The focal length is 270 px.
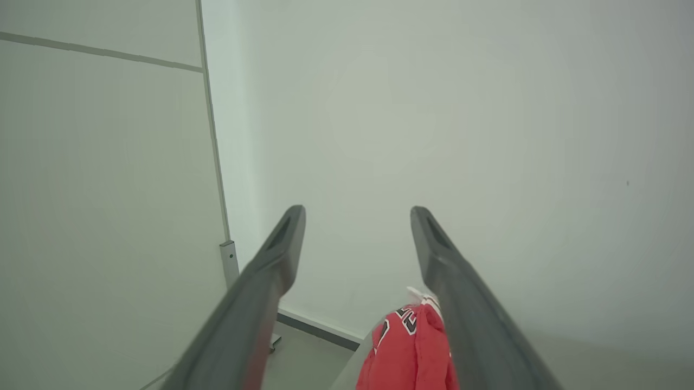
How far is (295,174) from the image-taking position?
788 millimetres

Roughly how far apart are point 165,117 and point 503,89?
73.1 cm

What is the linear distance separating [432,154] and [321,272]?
0.473 metres

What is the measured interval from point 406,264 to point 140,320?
0.653 meters

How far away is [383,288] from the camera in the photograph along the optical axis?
0.707 metres

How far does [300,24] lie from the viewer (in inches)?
27.47

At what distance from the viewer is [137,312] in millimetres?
601

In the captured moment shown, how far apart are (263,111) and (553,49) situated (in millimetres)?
721

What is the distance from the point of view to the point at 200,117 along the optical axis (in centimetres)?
67.6

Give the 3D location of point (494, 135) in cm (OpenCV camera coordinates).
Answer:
(30.0, -10.4, 53.6)

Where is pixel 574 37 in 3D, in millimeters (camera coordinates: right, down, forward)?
(402, -265, 450)

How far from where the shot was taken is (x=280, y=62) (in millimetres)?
751

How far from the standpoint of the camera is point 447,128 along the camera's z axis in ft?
1.892

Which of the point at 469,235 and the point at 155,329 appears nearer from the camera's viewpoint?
the point at 469,235

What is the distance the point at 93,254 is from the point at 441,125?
774mm

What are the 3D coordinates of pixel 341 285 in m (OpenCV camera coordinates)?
(-0.016, 0.289, 0.772)

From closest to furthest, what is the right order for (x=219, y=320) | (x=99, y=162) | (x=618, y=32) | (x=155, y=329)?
(x=219, y=320), (x=618, y=32), (x=99, y=162), (x=155, y=329)

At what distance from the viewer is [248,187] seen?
852mm

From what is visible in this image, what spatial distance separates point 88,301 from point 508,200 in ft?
2.911

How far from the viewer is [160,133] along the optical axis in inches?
23.62

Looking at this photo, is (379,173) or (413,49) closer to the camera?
(413,49)

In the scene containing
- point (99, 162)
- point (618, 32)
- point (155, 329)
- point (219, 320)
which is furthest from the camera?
point (155, 329)

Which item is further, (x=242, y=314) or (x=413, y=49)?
(x=413, y=49)
